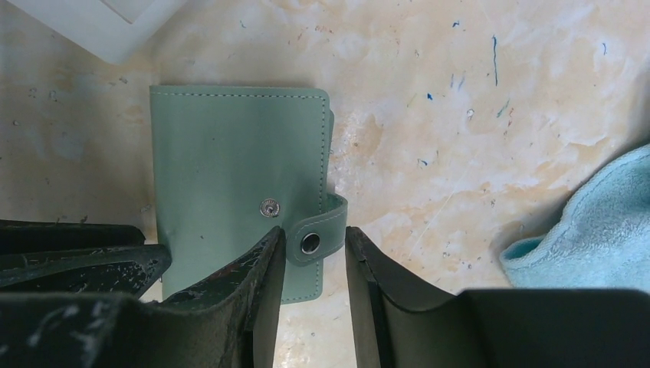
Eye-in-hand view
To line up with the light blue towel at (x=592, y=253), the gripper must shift right.
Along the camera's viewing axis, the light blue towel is 0.184 meters out.
